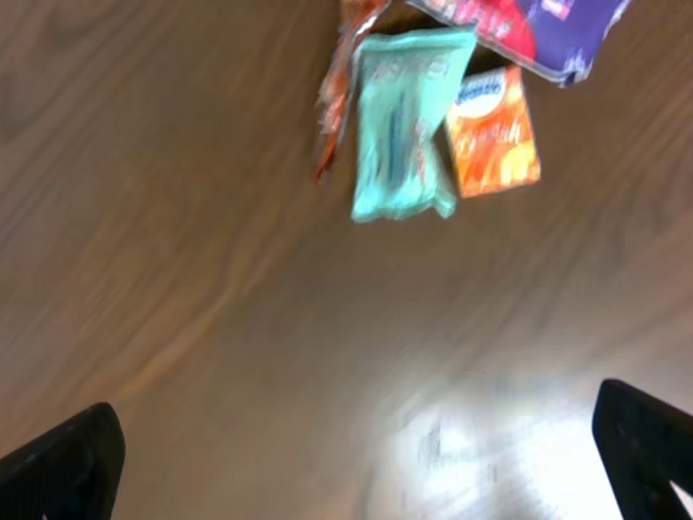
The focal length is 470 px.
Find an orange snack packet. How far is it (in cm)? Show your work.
Location: (490, 130)
Opposite edges: (479, 76), (502, 189)
Size in pixels = sqrt((502 - 479)^2 + (189 - 76)^2) = 115 px
Physical size: about 7.6 cm
Distance = focal length * physical size / size in pixels = 470 * 7.6 / 115 = 31.1 cm
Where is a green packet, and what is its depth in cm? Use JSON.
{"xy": [413, 62], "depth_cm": 29.9}
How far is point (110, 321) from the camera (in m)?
0.41
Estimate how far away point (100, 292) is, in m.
0.41
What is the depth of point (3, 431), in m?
0.46
